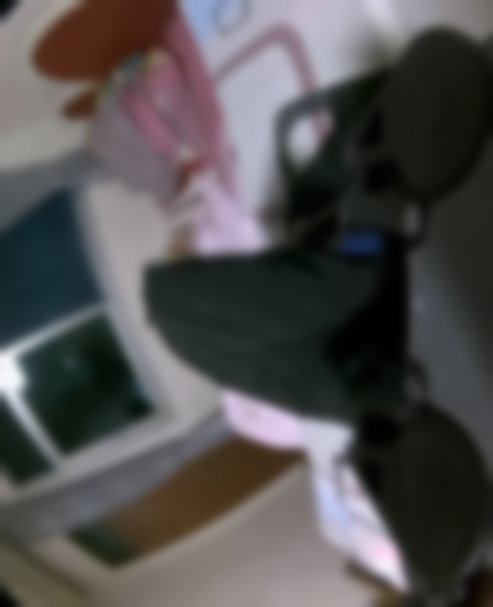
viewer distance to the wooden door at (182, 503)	1.7 m
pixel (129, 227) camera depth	1.4 m
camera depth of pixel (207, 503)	1.9 m
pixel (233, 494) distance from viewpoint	2.0 m
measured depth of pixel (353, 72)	0.2 m
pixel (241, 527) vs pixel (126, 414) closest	Pixel (126, 414)
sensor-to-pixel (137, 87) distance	0.7 m
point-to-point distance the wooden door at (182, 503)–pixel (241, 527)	0.6 m
